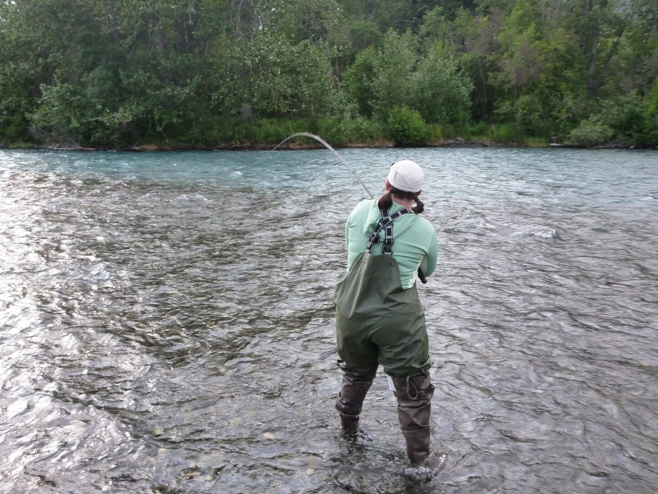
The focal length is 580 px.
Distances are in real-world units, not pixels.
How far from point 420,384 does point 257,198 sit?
1228 centimetres

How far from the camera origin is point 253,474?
4123 mm

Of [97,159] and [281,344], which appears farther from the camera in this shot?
[97,159]

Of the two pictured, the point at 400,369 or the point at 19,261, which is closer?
the point at 400,369

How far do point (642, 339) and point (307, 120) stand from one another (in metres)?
32.5

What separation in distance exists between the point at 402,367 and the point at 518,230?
346 inches

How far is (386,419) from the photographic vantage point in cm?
492

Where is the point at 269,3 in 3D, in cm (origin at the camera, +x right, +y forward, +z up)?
(-327, 3141, 1331)

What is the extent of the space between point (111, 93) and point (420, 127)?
19.3 meters

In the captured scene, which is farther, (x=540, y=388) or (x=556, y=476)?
(x=540, y=388)

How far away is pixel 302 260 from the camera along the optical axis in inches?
385

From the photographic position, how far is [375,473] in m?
4.16

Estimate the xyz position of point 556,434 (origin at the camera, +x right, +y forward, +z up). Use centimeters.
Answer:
(182, 466, -150)

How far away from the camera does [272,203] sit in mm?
15068

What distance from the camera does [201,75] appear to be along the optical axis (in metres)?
34.6

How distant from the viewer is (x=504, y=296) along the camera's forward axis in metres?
7.98

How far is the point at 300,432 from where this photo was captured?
467 centimetres

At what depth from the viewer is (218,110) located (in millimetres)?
36299

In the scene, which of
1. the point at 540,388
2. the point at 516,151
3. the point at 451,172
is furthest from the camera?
the point at 516,151

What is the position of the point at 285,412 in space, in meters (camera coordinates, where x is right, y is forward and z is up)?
(-0.38, 4.98, -1.42)

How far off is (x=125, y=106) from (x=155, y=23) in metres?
5.30

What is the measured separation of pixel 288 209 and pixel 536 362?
918 cm

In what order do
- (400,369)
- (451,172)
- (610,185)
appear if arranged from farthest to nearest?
(451,172)
(610,185)
(400,369)
